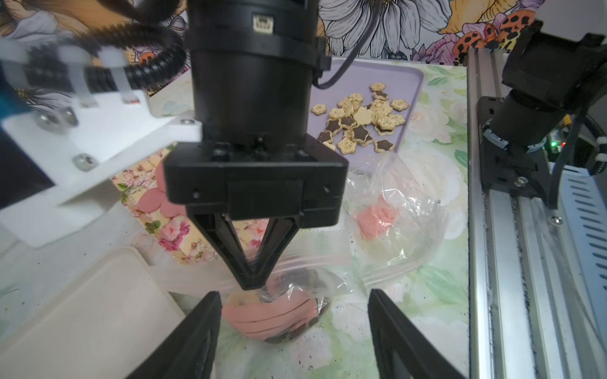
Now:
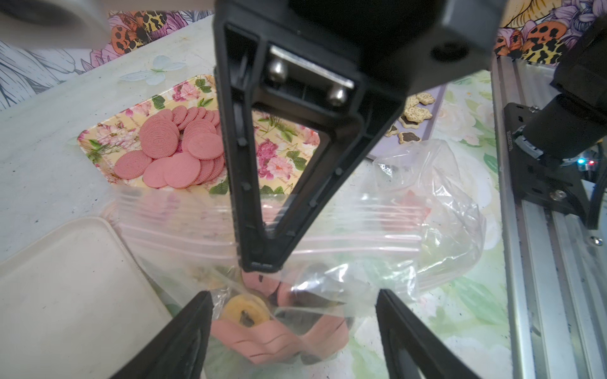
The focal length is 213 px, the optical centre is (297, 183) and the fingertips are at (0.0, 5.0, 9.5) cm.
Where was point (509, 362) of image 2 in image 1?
[466, 334]
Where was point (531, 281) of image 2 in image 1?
[493, 263]
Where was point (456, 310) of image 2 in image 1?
[420, 295]
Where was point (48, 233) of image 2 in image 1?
[94, 262]
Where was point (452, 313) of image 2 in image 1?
[417, 297]
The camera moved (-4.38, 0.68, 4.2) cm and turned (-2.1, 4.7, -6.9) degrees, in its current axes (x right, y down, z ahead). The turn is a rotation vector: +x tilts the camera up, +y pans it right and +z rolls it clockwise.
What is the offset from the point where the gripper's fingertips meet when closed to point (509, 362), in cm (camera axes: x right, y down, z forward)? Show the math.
Same point in image 1: (466, 334)
Lens distortion: small
Without the rotation = (466, 334) rotated by (2.1, -4.7, 6.9) degrees = (419, 331)
Shift in x = 419 - 509 = -90 px
Pixels from centre = 419 - 297 = 122 px
Depth = (focal length · move right - pixels from centre · move ahead) / shift = (213 · (-4.38) - 122 · 4.2) / (-90) = (-932.94 - 512.4) / (-90) = -1445.34 / (-90) = 16.1 cm
Right of the camera ≈ 16.1 cm
Down from the camera ≈ 12.7 cm
Offset = (right, down, depth) - fingertips = (16.1, 12.7, 16.1) - (0.0, 5.0, 9.5) = (16.1, 7.7, 6.6) cm
Between the fingers? no
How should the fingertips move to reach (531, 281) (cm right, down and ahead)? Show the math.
Same point in image 1: (493, 263)
Lens distortion: small
Without the rotation = (493, 263) rotated by (2.1, -4.7, 6.9) degrees = (451, 269)
Shift in x = 451 - 531 = -80 px
Pixels from centre = 451 - 297 = 154 px
Depth = (focal length · move right - pixels from centre · move ahead) / shift = (213 · (-4.38) - 154 · 4.2) / (-80) = (-932.94 - 646.8) / (-80) = -1579.74 / (-80) = 19.7 cm
Right of the camera ≈ 21.7 cm
Down from the camera ≈ 8.6 cm
Offset = (right, down, depth) - fingertips = (21.7, 8.6, 19.7) - (0.0, 5.0, 9.5) = (21.7, 3.6, 10.2) cm
Between the fingers? no
